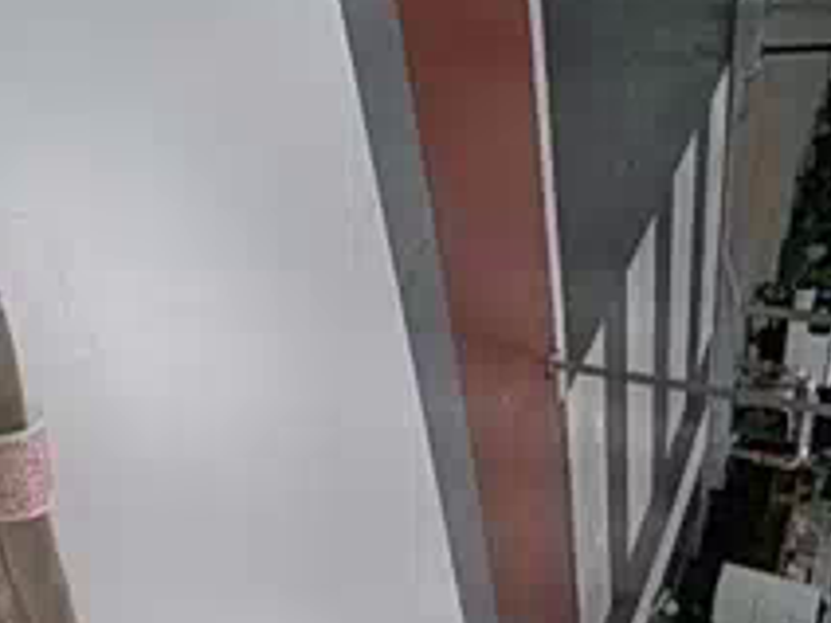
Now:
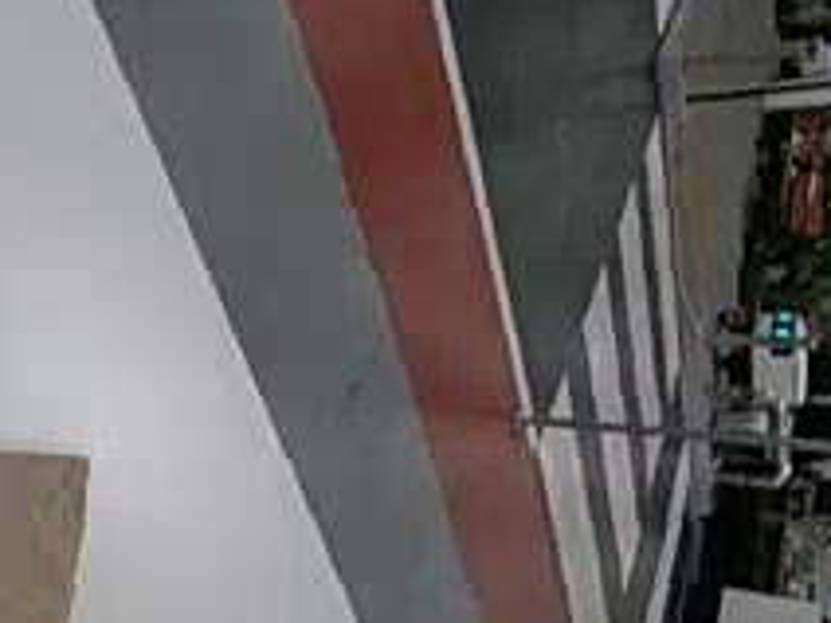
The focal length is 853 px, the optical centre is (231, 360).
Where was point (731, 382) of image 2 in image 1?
[760, 357]
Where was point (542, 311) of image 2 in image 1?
[587, 253]
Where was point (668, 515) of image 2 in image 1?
[680, 484]
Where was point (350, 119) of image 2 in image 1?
[421, 0]
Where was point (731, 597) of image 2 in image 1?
[729, 572]
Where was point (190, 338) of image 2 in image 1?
[293, 10]
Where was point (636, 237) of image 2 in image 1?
[690, 189]
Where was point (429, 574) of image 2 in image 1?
[444, 511]
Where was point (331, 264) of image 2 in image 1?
[382, 160]
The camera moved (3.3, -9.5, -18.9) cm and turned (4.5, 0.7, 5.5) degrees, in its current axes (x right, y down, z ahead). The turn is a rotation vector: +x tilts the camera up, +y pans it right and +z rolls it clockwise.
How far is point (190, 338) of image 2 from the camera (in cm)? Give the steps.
Match in image 1: (293, 10)
Lens distortion: small
Corrected for the turn = (293, 10) rotated by (-4.5, -0.7, -5.5) degrees = (251, 82)
Parallax in y = 82 - 338 = -256 px
Pixels from centre = 82 - 360 = -278 px
Depth = (focal length * move down - pixels from centre * move ahead) / parallax = (853 * (-9.5) - (-278) * (-18.9)) / (-256) = (-8103.5 - 5254.2) / (-256) = -13357.7 / (-256) = 52.2 cm
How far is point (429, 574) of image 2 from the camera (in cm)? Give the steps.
Match in image 1: (444, 511)
Lens distortion: small
Corrected for the turn = (444, 511) rotated by (-4.5, -0.7, -5.5) degrees = (453, 559)
Parallax in x = 453 - 429 = 24 px
Pixels from centre = 453 - 231 = 222 px
Depth = (focal length * move right - pixels from centre * move ahead) / parallax = (853 * 3.3 - 222 * (-18.9)) / 24 = (2814.9 - (-4195.8)) / 24 = 7010.7 / 24 = 292.1 cm
